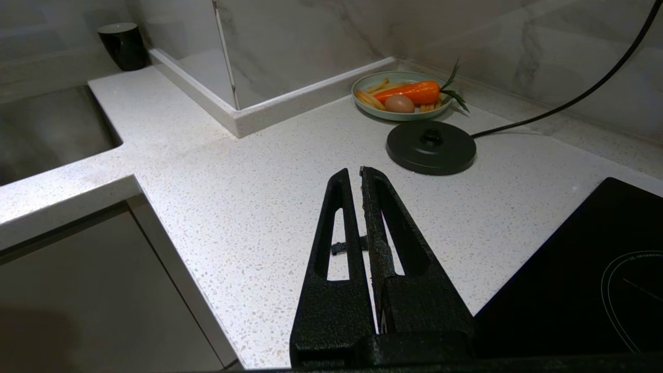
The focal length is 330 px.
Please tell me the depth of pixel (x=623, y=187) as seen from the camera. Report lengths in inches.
Estimated at 17.9in.

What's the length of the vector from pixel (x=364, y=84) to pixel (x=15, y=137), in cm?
About 82.6cm.

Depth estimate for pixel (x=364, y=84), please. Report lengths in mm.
Approximately 694mm.

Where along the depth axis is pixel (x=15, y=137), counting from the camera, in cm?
Roughly 77.9cm from the viewpoint.

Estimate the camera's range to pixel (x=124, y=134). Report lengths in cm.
Roughly 60.8cm from the viewpoint.

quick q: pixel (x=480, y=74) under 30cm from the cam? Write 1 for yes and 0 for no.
0

